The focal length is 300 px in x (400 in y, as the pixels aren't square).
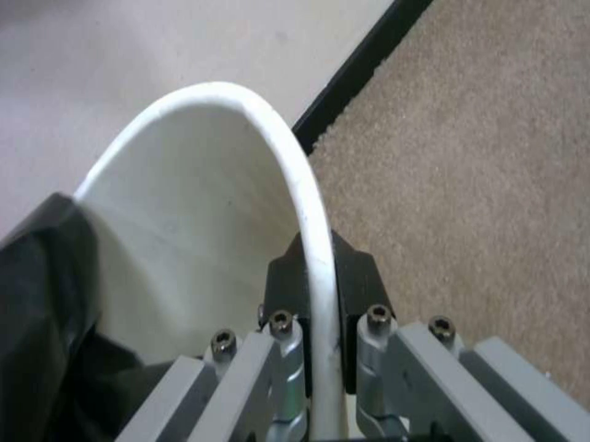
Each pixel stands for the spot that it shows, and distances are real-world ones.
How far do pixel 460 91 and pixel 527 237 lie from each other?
169mm

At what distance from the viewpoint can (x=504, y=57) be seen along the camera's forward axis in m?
0.384

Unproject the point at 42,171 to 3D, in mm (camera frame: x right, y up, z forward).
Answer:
(-283, 42, 334)

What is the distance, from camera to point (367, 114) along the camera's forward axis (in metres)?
0.450

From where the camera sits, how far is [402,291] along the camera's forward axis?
13.48 inches

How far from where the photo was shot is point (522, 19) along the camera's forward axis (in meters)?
0.390

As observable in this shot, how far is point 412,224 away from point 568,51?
0.774 ft

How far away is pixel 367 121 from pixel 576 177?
0.792ft

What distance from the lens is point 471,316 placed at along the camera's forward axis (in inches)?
11.92

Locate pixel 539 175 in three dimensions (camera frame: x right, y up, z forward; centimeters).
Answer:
(26.2, 3.7, 31.8)

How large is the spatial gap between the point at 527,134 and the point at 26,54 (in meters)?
0.526

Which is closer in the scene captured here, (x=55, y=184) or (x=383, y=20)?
(x=55, y=184)

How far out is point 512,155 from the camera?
33.7 cm

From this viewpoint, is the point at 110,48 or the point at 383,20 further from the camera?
the point at 383,20

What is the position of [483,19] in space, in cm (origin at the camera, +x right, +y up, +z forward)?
(26.4, 21.3, 41.7)

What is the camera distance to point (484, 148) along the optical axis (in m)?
0.355

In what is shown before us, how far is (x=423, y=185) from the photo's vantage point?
373 millimetres

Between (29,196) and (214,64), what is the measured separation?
240 millimetres

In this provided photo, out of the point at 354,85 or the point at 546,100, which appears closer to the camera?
the point at 546,100

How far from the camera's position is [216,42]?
36.7cm

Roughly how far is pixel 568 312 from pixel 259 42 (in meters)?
0.400
